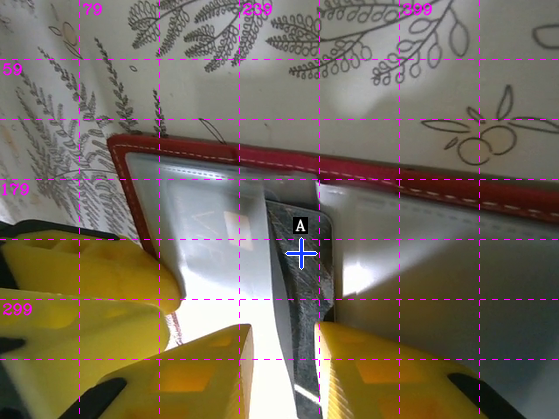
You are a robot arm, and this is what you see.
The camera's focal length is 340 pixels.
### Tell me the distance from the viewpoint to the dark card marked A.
8.7cm

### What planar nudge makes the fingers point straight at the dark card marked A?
0.4cm right; 2.5cm up

